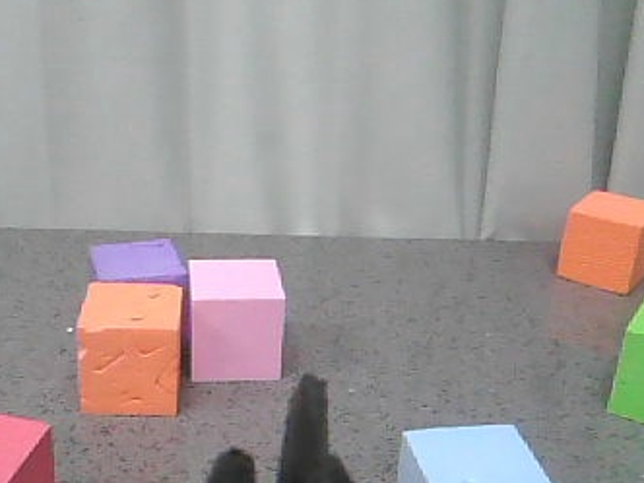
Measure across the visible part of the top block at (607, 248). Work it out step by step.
Actual span ≈ 8.1 cm
Edges: (598, 286), (622, 194)
Span in the image = √((622 - 598)² + (286 - 194)²) = 95 px
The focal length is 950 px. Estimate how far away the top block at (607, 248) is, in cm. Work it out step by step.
Distance from the camera = focal length × actual span / span in the image = 950 × 8.1 / 95 = 81.0 cm
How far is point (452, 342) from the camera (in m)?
0.688
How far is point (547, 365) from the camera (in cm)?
66.5
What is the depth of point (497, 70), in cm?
78.8
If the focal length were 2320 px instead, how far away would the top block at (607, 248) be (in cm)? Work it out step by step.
Distance from the camera = focal length × actual span / span in the image = 2320 × 8.1 / 95 = 197.8 cm
